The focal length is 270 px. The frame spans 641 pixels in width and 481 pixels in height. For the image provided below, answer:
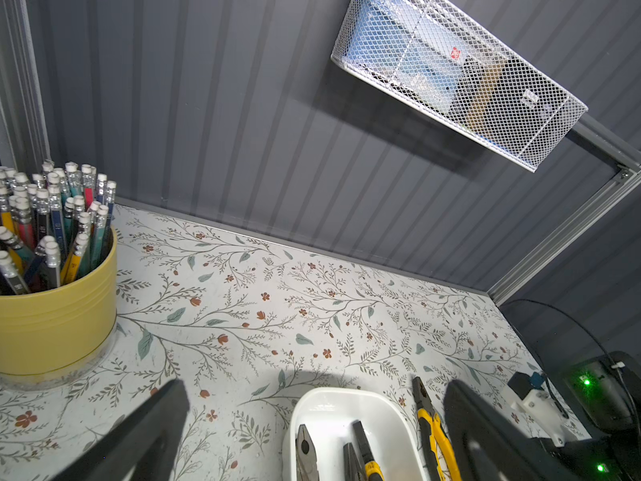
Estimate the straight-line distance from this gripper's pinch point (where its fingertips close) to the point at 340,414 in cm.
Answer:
32.9

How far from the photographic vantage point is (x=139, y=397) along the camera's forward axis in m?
0.306

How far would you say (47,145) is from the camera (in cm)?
45.9

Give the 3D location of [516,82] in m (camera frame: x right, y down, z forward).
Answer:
(0.301, -0.227, 0.422)

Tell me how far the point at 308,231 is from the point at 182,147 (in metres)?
0.313

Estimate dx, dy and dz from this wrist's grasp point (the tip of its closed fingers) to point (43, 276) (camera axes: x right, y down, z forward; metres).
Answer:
(-0.213, -0.024, 0.108)

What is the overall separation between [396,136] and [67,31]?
1.803 ft

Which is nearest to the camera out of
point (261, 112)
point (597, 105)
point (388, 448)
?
point (388, 448)

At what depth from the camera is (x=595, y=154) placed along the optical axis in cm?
63.4

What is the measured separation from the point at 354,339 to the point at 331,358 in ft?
0.222

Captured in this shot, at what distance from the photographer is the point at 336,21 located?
0.424m

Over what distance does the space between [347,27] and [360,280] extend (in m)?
0.455

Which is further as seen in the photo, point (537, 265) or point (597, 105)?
point (537, 265)

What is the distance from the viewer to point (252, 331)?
428 millimetres

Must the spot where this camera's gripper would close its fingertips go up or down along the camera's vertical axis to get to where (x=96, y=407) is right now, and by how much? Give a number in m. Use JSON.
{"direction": "down", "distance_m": 0.119}

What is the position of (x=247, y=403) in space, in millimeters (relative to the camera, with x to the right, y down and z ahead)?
(-95, 200, 351)

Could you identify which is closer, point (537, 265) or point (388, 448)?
point (388, 448)

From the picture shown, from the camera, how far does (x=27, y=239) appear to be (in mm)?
206

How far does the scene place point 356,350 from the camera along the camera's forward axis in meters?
0.489

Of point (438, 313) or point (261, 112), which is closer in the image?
point (261, 112)

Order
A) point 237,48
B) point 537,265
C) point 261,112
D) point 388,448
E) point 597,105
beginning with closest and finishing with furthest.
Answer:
point 388,448
point 237,48
point 261,112
point 597,105
point 537,265

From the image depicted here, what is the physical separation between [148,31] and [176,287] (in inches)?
14.29

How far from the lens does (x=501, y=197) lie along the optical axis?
67.8cm

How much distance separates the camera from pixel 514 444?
6.6 cm

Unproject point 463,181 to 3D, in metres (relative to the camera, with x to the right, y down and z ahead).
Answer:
(0.331, -0.128, 0.635)

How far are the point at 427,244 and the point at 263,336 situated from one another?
1.672 feet

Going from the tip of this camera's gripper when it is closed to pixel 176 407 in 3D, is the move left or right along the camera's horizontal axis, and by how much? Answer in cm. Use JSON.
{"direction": "left", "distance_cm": 4.5}
